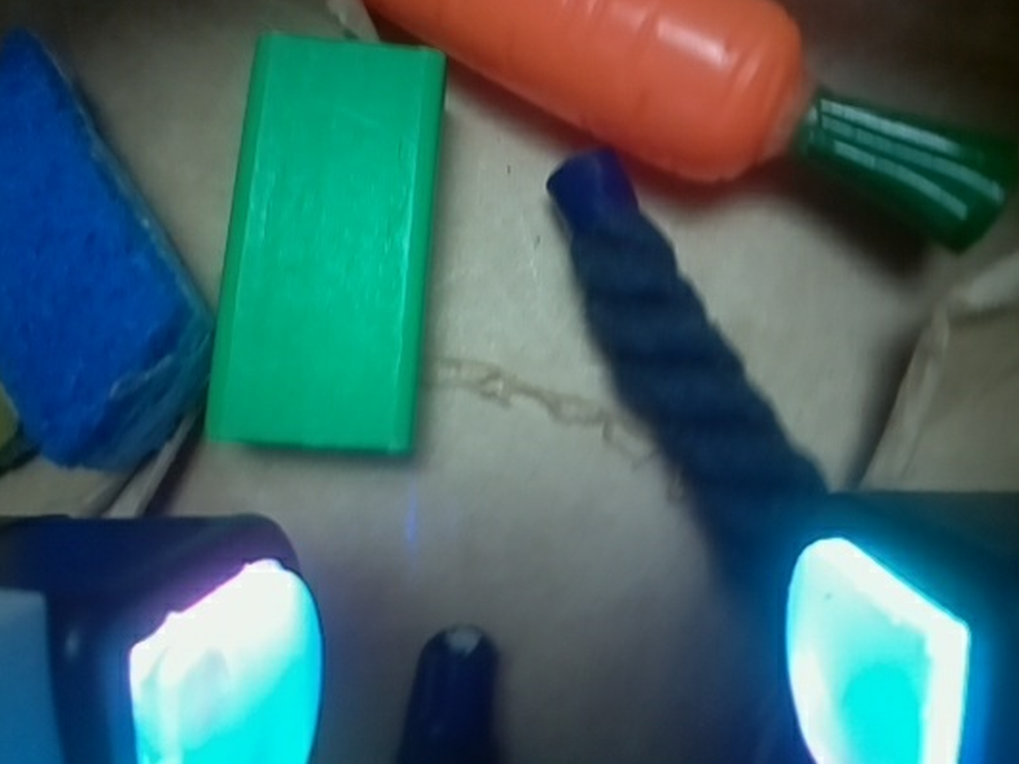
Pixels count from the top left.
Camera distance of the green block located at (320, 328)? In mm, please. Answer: That's 88mm.
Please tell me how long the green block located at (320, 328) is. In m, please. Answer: Roughly 0.061m.
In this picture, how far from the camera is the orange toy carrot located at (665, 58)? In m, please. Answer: Depth: 0.087m.
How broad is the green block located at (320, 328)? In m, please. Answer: Around 0.028m, I'd say.
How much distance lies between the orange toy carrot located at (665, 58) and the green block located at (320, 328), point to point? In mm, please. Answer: Somewhere around 61mm.
